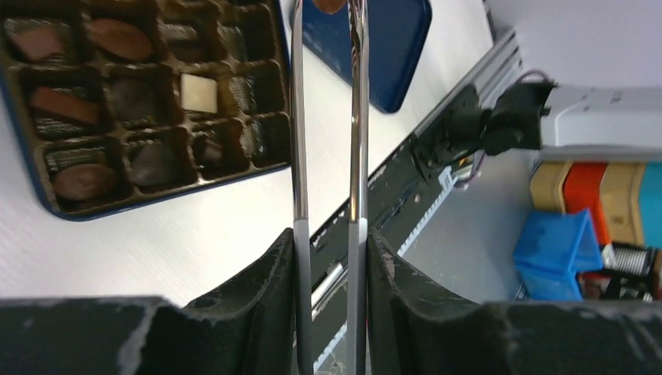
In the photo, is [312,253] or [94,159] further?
[312,253]

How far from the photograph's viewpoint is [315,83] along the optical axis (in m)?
0.372

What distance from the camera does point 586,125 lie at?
37.9cm

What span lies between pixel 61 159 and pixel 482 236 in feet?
2.072

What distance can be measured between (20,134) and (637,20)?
2.615 feet

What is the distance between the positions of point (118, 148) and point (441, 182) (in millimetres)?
442

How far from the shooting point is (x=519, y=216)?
740 millimetres

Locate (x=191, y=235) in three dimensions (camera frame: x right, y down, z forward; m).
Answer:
(-0.122, 0.042, 0.300)

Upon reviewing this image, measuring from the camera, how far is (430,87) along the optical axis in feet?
1.656

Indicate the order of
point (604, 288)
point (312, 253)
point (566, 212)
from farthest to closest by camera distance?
point (604, 288)
point (566, 212)
point (312, 253)

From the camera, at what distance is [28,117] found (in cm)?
20.0

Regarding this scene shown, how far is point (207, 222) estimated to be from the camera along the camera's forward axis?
30.8cm

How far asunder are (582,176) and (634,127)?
1.376ft

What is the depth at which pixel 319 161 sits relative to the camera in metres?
0.383

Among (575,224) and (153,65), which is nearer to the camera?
(153,65)

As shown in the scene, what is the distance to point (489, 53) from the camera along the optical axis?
611 millimetres

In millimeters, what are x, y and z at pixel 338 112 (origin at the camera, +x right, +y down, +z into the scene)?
(8, -87, 395)
